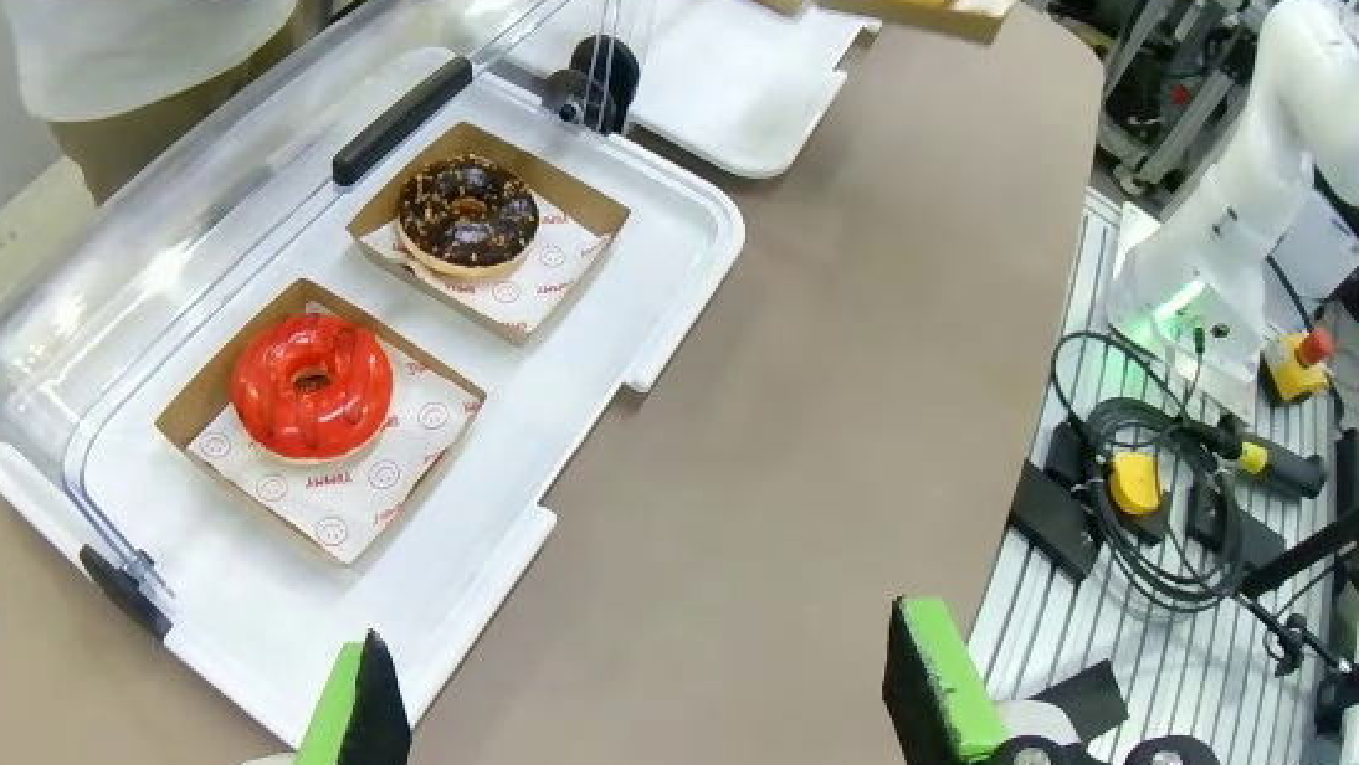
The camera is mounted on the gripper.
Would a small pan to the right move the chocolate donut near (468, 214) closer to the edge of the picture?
Yes

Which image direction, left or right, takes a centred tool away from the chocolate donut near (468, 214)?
Right

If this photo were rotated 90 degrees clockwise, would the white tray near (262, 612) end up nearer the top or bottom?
Top

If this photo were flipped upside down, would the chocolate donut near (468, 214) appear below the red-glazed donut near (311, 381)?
Yes

